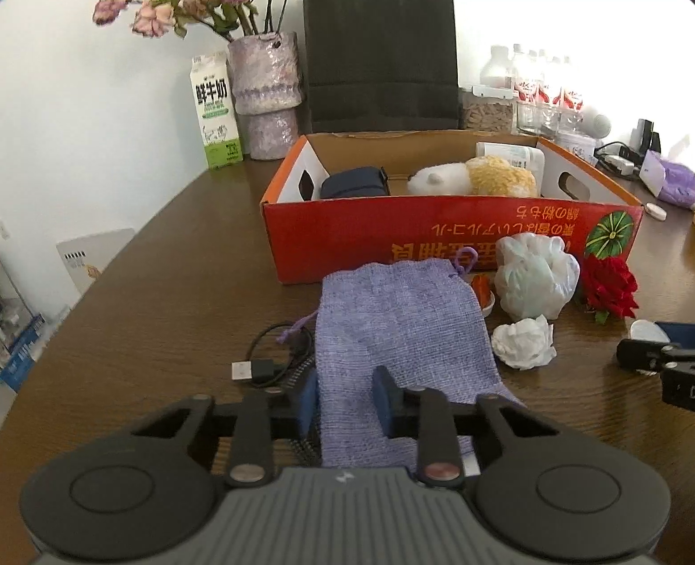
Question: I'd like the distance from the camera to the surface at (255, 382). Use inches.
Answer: 7.4 in.

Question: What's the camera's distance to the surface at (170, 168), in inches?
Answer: 27.6 in.

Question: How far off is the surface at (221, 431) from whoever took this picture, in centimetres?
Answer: 8.9 cm.

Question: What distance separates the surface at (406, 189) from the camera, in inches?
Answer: 15.9 in.

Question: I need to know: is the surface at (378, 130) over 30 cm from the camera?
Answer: Yep.

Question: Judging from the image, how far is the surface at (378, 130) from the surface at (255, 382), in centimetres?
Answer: 48.9 cm.

